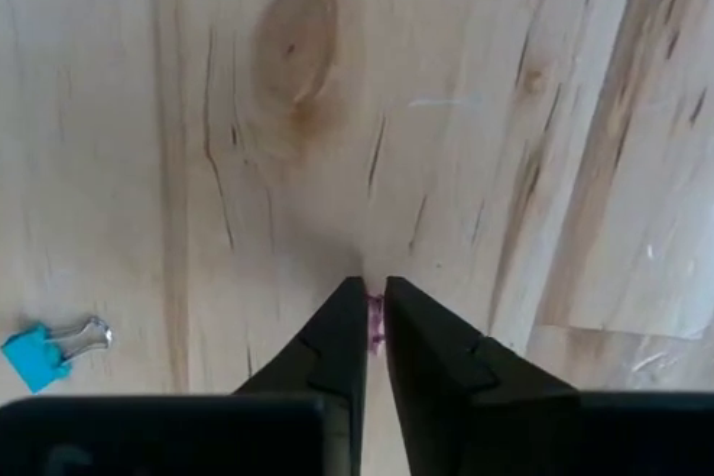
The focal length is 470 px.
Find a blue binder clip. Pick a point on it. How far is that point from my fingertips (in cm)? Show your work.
Where the fingertips would meet: pixel (382, 297), depth: about 10.9 cm
Blue binder clip: pixel (35, 353), depth: about 12.3 cm
Ahead = object depth - fingertip depth = 12.3 - 10.9 = 1.4 cm
Right of the fingertips: about -9.0 cm
Down from the fingertips: about 1.8 cm
Total distance = sqrt(ahead^2 + right^2 + down^2) = sqrt(1.4^2 + (-9.0)^2 + 1.8^2) = 9.3 cm
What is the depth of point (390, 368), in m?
0.098
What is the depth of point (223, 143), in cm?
10.5
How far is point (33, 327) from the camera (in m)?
0.124
